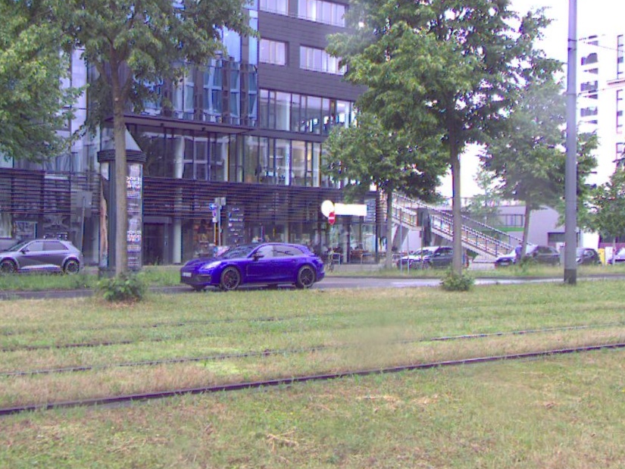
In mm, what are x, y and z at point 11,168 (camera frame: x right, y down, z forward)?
(-15811, -3361, 37367)

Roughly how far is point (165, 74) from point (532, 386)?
953 centimetres

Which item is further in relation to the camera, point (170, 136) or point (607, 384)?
point (170, 136)

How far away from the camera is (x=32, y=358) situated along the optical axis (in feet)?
24.9

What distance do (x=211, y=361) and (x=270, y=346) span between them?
1.11 meters

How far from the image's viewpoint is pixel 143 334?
32.0 feet

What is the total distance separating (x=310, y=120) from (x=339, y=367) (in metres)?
46.6

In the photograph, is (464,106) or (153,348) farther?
(464,106)

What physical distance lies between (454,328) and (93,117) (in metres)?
8.17

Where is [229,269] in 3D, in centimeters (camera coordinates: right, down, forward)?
(-251, 101, 2258)

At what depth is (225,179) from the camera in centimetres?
4610

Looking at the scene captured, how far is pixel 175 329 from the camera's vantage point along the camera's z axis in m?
10.5

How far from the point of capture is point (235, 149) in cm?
4751

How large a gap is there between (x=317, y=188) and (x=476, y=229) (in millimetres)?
27259

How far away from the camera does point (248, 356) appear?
27.2 feet

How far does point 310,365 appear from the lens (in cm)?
787

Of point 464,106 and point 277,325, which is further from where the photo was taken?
point 464,106

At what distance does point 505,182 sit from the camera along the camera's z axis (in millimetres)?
41820

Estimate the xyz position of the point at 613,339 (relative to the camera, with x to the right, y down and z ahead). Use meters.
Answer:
(4.03, 1.38, 11.15)

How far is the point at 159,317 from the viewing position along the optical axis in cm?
1199

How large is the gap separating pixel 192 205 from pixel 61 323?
42412 millimetres

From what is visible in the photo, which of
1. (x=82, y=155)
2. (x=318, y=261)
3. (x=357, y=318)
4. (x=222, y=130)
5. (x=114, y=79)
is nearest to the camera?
(x=357, y=318)

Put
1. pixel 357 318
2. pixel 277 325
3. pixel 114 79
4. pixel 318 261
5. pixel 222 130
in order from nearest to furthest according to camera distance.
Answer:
pixel 277 325, pixel 357 318, pixel 114 79, pixel 318 261, pixel 222 130
